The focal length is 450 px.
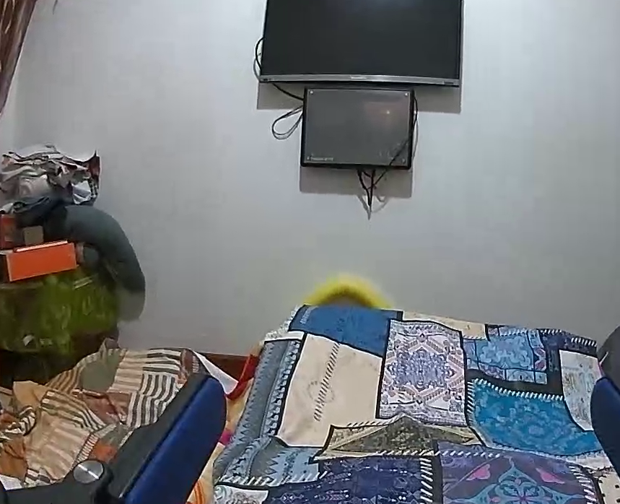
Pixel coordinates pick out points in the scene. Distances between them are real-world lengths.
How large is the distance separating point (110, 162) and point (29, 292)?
667mm

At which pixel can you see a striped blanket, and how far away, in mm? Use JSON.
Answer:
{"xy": [104, 400], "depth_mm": 1014}

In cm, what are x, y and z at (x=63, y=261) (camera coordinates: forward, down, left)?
(144.2, 3.1, 91.2)

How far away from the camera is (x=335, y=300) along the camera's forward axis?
67.94 inches

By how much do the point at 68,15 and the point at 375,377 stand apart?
2.135 meters

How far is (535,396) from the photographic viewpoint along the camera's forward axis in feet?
2.612

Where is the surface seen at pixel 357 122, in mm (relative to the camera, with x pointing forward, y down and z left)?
(1519, -458, -158)

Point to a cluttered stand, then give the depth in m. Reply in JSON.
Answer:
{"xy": [45, 278], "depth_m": 1.395}

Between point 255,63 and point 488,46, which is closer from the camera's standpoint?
point 488,46

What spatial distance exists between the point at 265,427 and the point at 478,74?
1427 millimetres

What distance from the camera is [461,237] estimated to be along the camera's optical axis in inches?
63.35

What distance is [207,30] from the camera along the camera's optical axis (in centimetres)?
163.2

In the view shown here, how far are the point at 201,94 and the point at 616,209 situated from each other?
5.732 ft

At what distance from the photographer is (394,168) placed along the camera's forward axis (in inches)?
62.13

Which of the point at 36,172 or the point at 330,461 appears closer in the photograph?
the point at 330,461

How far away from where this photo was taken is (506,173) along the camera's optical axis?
5.042 ft

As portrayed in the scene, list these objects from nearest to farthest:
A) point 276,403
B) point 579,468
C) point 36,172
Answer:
point 579,468, point 276,403, point 36,172

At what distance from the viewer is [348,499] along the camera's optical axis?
17.60 inches

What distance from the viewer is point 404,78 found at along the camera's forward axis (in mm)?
1469
